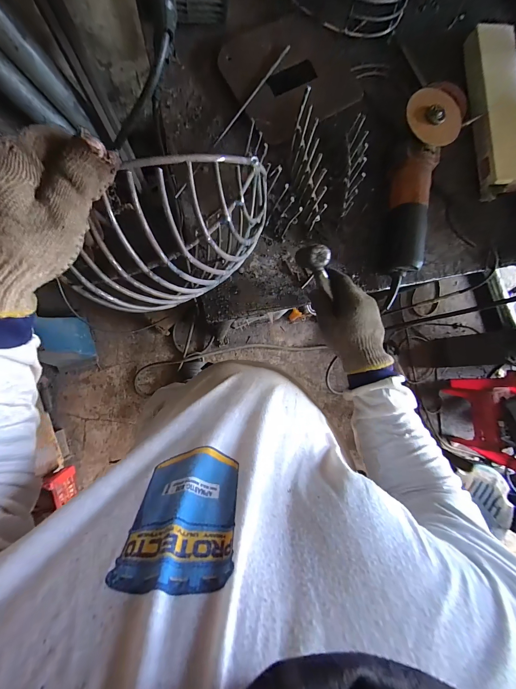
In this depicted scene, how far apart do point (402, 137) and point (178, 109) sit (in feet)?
1.239

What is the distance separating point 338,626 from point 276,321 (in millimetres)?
1246

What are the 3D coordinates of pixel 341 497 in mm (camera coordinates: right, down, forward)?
(67, 123, 223)

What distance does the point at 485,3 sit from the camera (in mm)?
556

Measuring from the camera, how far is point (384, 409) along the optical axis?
369 mm

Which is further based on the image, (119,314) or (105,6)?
(119,314)

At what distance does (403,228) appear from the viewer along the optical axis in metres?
0.464

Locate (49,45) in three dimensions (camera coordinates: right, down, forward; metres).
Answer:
(-0.604, -0.866, 0.805)

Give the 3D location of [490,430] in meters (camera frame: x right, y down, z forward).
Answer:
(1.053, 0.390, 1.262)

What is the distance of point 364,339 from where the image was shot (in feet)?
1.258

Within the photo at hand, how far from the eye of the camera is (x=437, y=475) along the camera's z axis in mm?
334

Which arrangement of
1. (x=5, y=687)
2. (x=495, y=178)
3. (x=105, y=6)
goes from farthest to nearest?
(x=105, y=6) > (x=495, y=178) > (x=5, y=687)

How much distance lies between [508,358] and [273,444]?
57.33 inches

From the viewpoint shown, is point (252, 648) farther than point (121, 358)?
No

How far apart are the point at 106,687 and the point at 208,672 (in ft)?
0.137

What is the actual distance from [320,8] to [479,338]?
4.425ft

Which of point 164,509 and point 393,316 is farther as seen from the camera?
point 393,316

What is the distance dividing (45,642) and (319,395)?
1.321 meters

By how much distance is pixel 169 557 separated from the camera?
155mm

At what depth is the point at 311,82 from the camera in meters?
0.488

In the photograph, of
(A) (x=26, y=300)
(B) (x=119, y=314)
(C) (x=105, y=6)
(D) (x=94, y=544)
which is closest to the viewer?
(D) (x=94, y=544)

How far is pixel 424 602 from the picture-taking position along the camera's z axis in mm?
166

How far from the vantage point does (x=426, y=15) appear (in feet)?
1.796
